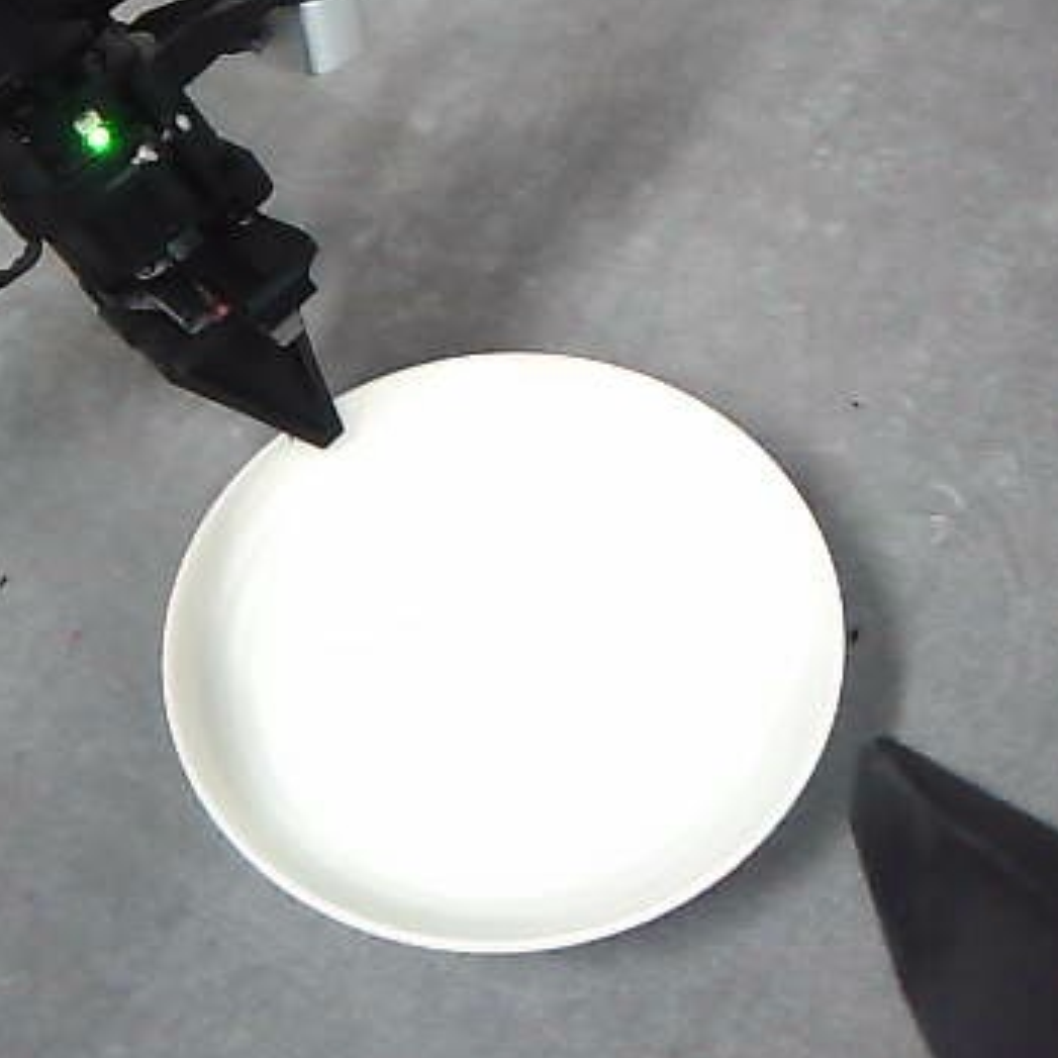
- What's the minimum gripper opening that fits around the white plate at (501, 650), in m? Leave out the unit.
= 0.209
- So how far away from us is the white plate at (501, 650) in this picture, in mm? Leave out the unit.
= 441
